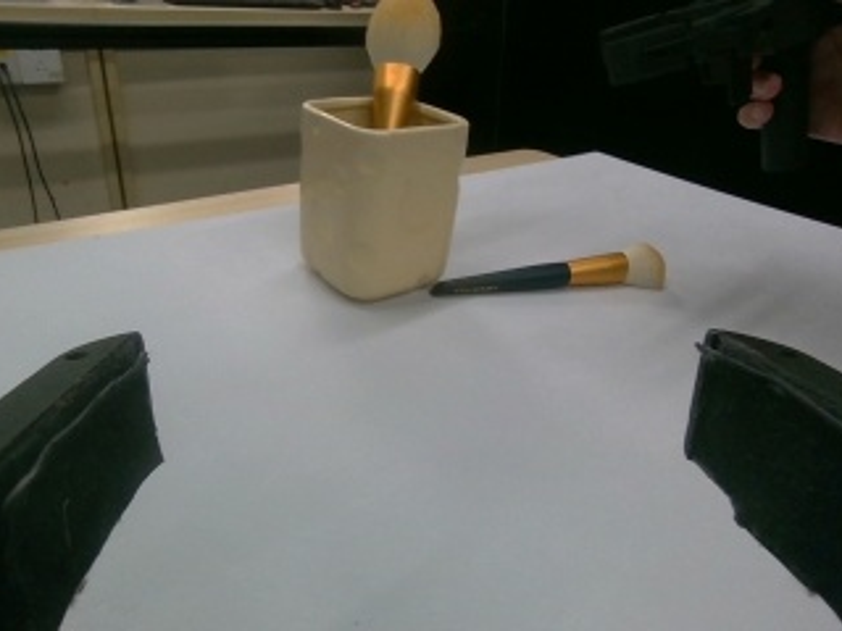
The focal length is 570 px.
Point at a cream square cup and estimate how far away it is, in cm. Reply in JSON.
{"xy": [380, 174], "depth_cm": 31.1}
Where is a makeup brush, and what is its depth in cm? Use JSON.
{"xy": [632, 266], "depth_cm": 39.8}
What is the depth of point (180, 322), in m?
0.33
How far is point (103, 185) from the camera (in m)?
1.43
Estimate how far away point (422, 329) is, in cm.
33.9
